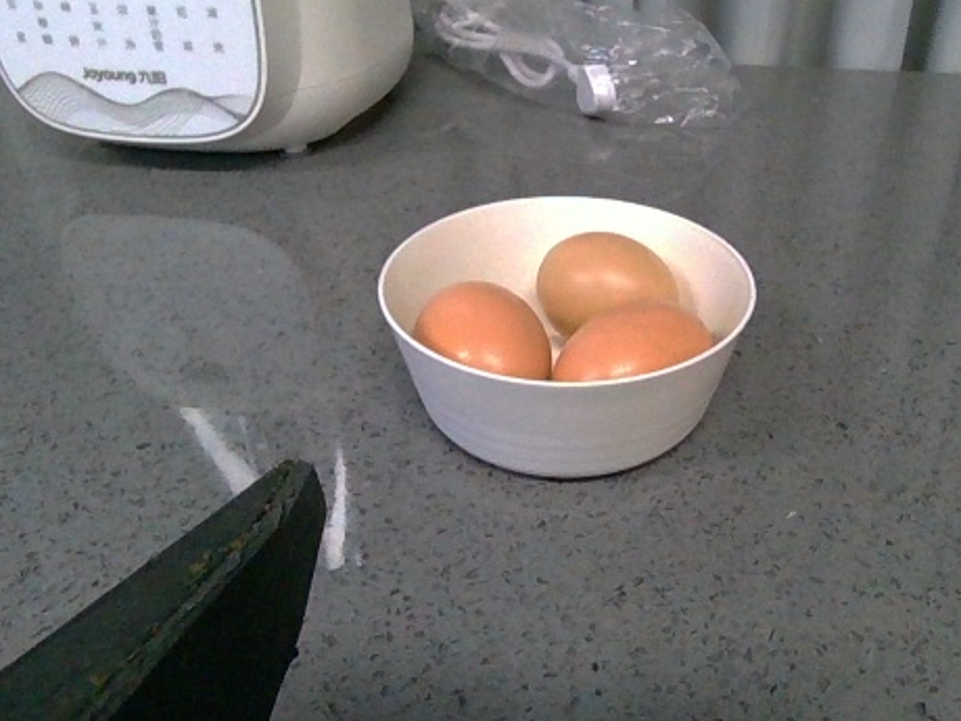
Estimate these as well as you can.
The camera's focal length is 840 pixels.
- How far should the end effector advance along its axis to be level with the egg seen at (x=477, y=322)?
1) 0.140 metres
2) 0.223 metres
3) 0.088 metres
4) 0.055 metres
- 1) 0.140 metres
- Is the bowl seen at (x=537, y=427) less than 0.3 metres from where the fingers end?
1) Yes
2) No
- 1) Yes
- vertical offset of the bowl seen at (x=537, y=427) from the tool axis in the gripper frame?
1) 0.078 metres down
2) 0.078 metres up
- 1) 0.078 metres down
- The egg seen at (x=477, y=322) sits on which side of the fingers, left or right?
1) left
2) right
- 1) left
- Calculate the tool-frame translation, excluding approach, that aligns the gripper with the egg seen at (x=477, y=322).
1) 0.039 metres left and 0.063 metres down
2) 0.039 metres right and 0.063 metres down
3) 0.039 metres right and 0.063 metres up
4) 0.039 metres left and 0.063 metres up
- 1) 0.039 metres left and 0.063 metres down
